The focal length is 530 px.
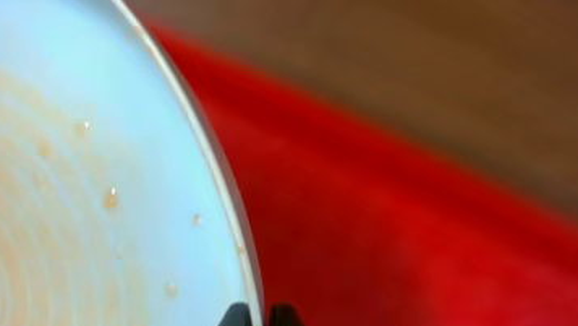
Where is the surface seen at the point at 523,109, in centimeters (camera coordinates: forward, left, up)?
(22.6, -9.9, 2.3)

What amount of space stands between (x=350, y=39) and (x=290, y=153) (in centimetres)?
5.7

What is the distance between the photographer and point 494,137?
0.733ft

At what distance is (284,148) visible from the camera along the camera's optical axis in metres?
0.214

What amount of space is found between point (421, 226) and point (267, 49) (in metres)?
0.096

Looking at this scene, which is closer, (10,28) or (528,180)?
(10,28)

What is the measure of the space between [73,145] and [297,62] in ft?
0.427

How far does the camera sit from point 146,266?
104mm

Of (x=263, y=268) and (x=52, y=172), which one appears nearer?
(x=52, y=172)

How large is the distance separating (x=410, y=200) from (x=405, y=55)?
6.2 cm

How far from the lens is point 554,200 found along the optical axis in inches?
8.67

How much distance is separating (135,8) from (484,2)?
0.504 ft

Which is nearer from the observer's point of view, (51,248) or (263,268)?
(51,248)

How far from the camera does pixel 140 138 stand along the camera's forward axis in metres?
0.102

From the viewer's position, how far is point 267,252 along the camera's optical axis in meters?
0.208

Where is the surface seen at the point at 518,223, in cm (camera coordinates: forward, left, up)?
(21.1, -8.9, -2.3)

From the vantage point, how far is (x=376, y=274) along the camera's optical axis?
20.9 cm

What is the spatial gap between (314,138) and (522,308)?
0.104 metres

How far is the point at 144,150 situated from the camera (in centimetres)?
10.1

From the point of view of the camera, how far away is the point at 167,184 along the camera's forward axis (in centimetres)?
10.0

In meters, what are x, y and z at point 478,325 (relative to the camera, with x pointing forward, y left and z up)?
(0.209, -0.072, -0.062)
